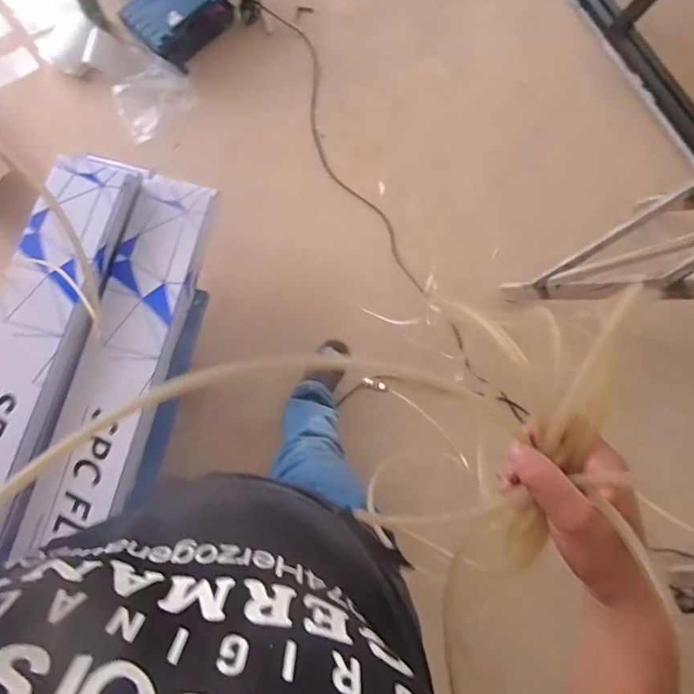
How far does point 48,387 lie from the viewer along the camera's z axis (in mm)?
1084

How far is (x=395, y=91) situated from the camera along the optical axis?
1.791 metres

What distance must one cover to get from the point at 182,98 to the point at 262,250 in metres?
0.678

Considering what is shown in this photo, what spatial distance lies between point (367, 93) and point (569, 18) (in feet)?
2.704

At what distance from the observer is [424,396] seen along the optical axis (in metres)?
1.573

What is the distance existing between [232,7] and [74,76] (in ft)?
2.074

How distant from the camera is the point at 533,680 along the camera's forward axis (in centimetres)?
42.6

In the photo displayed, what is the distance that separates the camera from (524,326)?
57.41 inches

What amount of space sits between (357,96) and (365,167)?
1.053 feet

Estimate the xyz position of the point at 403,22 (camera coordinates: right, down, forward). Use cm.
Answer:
(23.3, -133.0, 190.3)

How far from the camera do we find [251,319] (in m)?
1.534

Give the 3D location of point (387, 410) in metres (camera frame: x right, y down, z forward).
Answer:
(0.119, 0.188, 1.541)

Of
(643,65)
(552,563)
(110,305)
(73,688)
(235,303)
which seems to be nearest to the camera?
(73,688)

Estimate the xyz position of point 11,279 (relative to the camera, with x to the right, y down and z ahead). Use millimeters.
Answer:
(-795, -159, 1071)

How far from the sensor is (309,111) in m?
1.634

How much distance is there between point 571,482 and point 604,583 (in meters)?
0.068

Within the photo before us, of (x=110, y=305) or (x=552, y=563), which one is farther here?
(x=110, y=305)

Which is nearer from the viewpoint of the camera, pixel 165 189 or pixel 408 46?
pixel 165 189

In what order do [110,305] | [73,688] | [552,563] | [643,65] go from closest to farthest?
[73,688]
[552,563]
[110,305]
[643,65]

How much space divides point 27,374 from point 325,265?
0.884 m

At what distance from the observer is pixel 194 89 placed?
1.633 m

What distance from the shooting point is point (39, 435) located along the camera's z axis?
1.090 m
